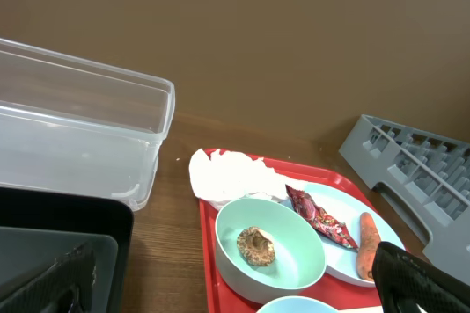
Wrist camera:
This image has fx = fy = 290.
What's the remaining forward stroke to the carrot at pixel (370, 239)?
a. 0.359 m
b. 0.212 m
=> b.
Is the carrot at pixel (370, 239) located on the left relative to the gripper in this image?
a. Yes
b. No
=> b.
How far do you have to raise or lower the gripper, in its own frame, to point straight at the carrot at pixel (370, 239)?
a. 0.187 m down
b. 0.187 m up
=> a.
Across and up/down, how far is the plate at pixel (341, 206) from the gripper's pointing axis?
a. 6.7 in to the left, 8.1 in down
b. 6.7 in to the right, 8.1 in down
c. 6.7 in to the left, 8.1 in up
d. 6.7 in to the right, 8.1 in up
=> b.
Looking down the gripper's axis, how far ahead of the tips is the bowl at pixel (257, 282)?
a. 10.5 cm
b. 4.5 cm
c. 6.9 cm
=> a.
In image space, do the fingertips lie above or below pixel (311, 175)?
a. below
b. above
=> a.
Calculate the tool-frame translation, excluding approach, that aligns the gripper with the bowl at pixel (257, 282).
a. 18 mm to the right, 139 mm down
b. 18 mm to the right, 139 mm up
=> a.
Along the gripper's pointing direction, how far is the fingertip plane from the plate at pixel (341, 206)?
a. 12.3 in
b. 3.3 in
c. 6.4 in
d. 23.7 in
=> a.
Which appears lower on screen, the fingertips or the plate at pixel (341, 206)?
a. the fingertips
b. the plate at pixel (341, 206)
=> a.
